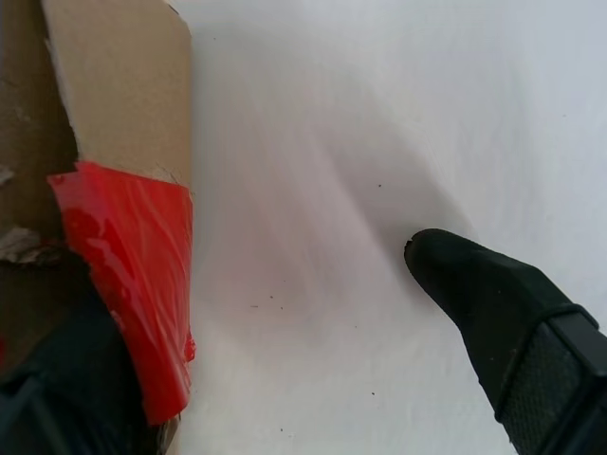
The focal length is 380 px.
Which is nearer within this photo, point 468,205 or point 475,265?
point 475,265

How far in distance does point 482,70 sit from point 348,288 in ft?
0.240

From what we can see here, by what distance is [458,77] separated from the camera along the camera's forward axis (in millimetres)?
105

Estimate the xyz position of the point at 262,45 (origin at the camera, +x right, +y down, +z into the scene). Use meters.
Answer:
(-0.010, -0.054, 0.112)

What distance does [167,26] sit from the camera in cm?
9.1

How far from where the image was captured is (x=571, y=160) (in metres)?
0.103

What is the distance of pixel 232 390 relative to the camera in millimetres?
126

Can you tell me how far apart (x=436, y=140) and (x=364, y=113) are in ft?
0.073

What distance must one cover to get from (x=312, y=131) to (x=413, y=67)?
3.4 centimetres

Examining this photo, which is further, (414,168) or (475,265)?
(414,168)

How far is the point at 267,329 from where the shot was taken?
0.120 metres

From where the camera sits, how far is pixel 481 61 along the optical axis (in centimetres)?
10.4

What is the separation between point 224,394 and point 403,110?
10.8cm

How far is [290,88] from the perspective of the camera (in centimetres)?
11.2

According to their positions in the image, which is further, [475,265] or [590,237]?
[590,237]

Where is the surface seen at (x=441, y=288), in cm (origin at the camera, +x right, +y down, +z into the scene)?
(3.5, 1.5, 9.0)

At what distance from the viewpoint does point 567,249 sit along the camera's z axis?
0.341 feet

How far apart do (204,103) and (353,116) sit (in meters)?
0.046

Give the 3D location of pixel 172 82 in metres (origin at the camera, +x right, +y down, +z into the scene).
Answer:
(-0.031, -0.037, 0.095)

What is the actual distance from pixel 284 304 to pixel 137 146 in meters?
0.066

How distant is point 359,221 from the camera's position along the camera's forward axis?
4.40 inches
